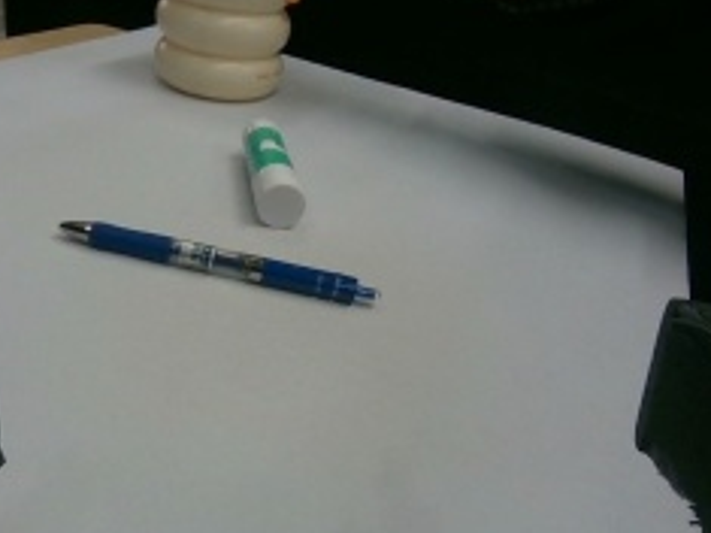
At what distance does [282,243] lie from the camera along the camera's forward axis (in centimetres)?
33.4

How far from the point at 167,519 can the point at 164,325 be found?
0.092 meters

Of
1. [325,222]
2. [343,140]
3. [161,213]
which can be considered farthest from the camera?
[343,140]

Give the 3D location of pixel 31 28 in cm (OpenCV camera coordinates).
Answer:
(-74.3, -54.8, 143.3)

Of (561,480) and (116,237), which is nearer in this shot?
(561,480)

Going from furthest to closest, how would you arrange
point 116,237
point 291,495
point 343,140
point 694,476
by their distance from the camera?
point 343,140
point 116,237
point 291,495
point 694,476

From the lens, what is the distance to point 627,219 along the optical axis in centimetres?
45.9

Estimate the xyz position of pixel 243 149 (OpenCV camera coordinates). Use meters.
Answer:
(-0.074, -0.075, 0.425)

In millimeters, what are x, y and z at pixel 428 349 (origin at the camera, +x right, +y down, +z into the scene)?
(29, 35, 284)

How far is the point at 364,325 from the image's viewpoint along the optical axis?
0.942ft

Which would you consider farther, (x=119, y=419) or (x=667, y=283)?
(x=667, y=283)

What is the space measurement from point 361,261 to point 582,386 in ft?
0.377

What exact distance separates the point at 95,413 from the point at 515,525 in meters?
0.140

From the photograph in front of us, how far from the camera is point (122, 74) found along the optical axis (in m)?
0.507

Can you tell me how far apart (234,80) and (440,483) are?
35.9 centimetres

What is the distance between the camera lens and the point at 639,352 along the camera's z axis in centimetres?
32.0

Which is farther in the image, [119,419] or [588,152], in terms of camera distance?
[588,152]

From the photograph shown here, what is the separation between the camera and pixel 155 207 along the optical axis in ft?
1.101

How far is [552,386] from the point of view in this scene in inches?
11.11

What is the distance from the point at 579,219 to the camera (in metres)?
0.442

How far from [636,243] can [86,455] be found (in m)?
0.353

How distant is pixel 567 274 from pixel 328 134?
7.82 inches

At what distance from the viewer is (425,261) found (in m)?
0.350
